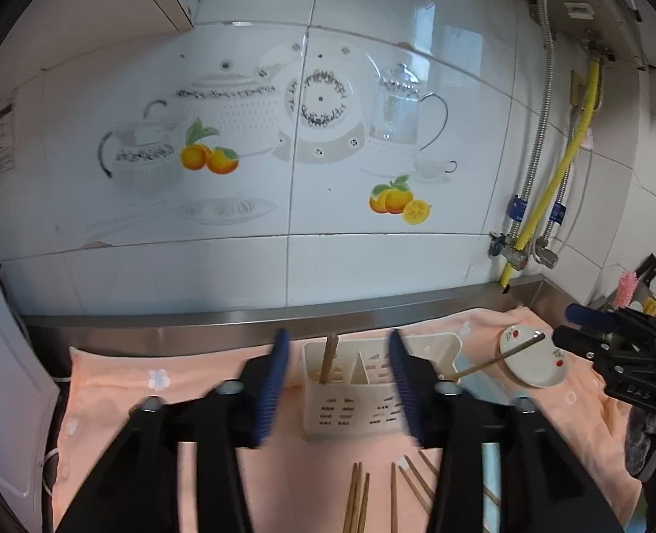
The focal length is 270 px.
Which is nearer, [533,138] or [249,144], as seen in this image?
[249,144]

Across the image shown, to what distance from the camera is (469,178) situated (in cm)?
35.9

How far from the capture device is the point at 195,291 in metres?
0.330

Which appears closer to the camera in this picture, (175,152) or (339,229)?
(175,152)

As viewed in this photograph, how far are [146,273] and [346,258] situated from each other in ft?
0.891

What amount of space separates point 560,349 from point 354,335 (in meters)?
0.484

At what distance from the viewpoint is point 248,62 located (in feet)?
0.697

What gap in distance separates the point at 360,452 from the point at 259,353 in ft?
0.648

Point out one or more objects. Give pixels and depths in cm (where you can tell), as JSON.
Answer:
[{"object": "cream plastic caddy", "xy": [354, 406], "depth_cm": 26.6}, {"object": "white appliance", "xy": [9, 379]}]

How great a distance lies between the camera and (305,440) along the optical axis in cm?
31.1

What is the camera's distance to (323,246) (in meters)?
0.352

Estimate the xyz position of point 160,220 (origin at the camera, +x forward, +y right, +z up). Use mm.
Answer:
(270, -196, 54)

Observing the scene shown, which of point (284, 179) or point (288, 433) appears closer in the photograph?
point (284, 179)

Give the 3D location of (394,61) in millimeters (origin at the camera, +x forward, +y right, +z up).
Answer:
(246, 76, 242)

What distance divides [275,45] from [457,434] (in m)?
0.328

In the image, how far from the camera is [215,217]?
291 millimetres

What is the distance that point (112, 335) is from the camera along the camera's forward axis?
0.294 meters

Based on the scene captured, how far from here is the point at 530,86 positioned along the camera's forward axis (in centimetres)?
29.4
